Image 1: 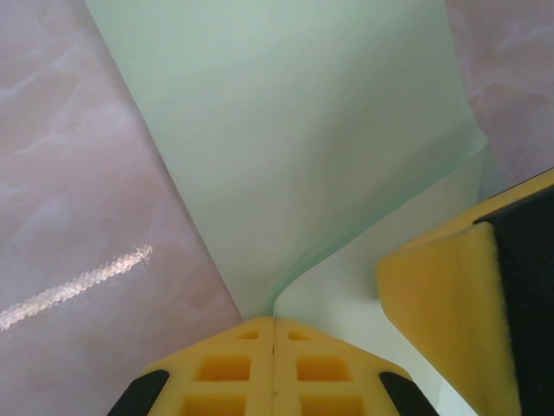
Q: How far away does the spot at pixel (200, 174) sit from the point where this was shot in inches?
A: 4 in
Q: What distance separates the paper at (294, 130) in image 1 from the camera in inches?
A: 4 in
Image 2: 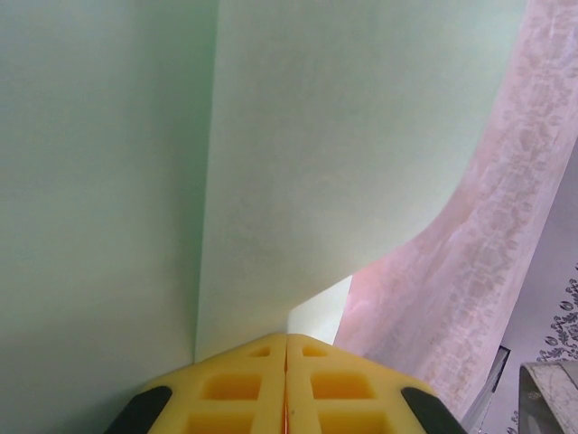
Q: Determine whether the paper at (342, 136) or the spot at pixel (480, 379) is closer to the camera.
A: The paper at (342, 136)
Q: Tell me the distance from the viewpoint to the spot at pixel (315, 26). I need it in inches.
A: 3 in
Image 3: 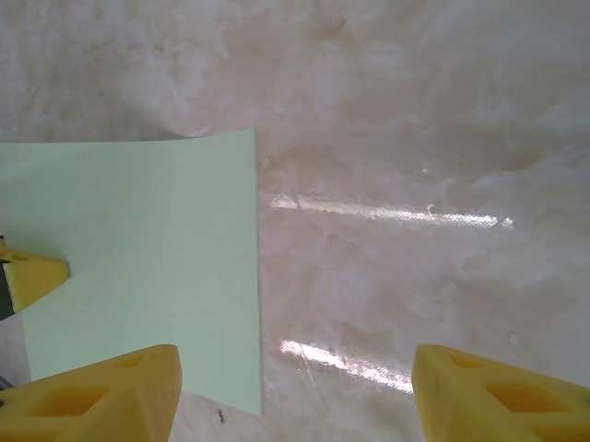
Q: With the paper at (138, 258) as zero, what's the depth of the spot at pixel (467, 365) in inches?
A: -9 in
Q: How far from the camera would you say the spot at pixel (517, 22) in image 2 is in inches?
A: 6 in
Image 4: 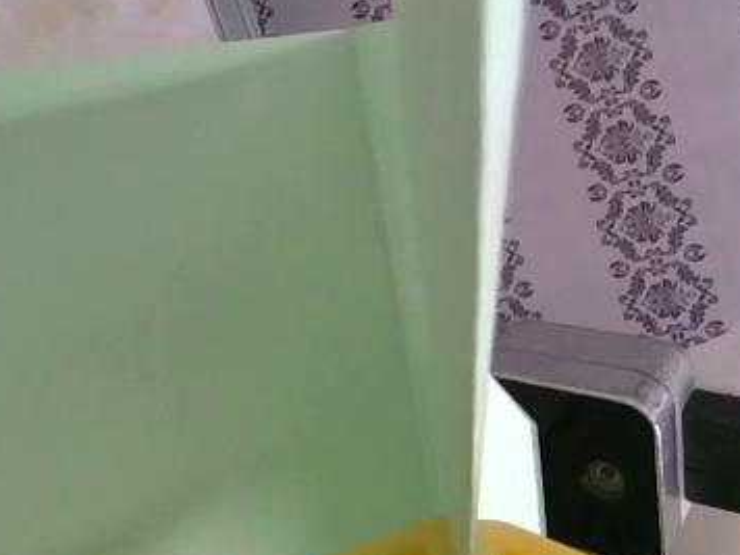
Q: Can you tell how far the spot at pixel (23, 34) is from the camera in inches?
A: 16 in
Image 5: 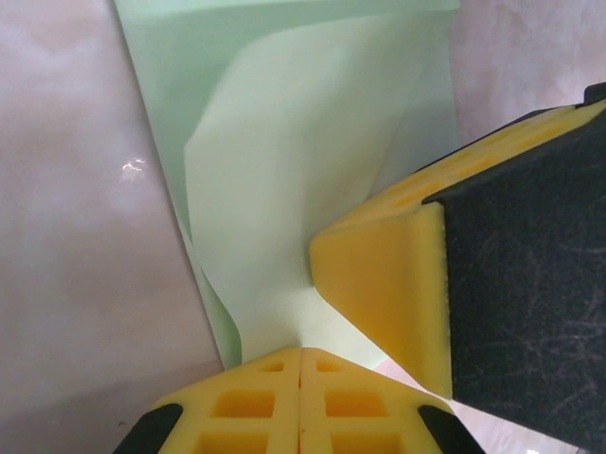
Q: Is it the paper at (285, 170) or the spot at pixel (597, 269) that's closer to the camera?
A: The spot at pixel (597, 269)
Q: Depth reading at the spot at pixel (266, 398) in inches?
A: 3 in
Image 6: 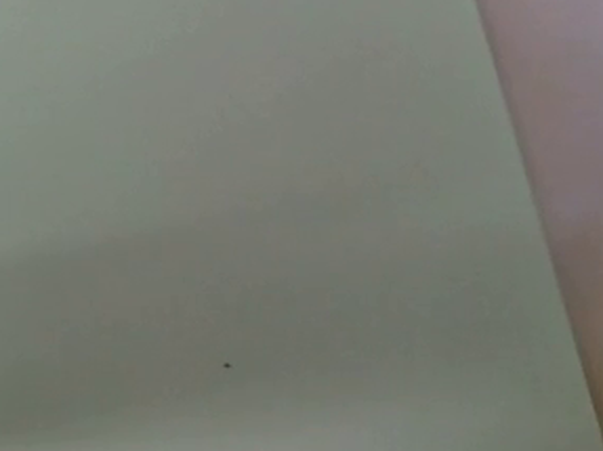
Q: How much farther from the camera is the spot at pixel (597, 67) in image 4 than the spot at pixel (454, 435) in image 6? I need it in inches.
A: 18 in
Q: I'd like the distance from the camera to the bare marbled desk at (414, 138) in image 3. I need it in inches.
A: 7 in
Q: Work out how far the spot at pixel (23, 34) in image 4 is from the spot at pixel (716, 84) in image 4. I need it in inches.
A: 16 in
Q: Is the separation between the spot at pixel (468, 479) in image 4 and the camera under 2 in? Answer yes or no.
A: No
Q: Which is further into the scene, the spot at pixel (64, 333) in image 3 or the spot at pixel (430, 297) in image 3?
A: The spot at pixel (64, 333) in image 3
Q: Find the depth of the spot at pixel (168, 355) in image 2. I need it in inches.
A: 3 in
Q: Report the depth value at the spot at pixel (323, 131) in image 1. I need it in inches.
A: 4 in
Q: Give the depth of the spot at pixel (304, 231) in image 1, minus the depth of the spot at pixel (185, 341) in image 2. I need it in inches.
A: 1 in
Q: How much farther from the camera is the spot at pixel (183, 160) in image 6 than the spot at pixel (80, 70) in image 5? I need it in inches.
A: 1 in
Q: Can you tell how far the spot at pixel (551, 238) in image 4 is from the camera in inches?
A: 23 in
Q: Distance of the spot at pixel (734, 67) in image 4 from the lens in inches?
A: 20 in
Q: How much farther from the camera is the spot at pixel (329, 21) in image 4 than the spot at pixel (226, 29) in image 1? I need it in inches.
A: 21 in
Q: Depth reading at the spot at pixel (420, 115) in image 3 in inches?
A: 7 in
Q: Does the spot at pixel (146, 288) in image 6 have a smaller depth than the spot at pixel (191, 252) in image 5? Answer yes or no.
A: No
